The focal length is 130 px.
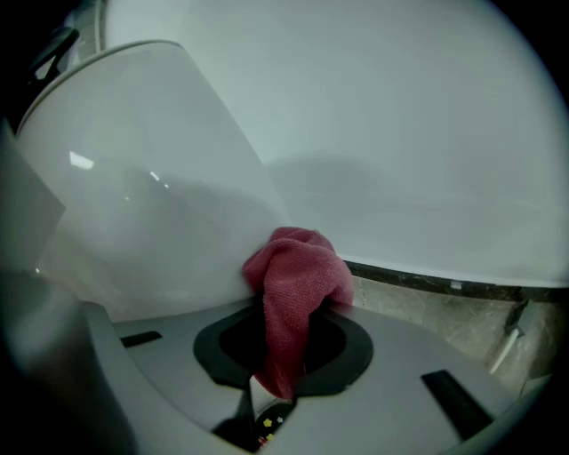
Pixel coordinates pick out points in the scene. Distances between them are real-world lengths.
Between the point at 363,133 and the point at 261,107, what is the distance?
0.188 metres

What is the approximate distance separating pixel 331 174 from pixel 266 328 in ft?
0.814

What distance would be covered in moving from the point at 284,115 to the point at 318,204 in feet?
0.648

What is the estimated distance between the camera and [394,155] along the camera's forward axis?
146 mm

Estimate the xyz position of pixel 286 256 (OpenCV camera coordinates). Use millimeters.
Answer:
(0, 20, 94)

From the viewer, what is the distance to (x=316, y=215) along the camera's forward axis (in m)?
0.335

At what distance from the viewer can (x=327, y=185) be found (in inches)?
10.04

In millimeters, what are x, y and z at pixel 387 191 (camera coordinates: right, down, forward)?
(167, -62, 190)

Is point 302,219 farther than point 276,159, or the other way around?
point 302,219

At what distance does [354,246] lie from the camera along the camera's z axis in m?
0.331

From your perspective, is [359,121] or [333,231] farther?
[333,231]

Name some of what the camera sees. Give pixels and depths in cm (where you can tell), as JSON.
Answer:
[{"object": "white wall", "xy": [399, 107]}, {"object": "toilet", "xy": [152, 195]}, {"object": "dark pink cloth", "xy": [297, 267], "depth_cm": 9.0}]

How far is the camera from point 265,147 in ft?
0.871

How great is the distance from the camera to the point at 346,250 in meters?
0.360

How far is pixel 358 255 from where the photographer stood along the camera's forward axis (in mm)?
343

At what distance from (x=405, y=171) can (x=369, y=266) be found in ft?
0.914

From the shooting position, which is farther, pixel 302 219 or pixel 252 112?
pixel 302 219

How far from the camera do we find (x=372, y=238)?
0.904ft
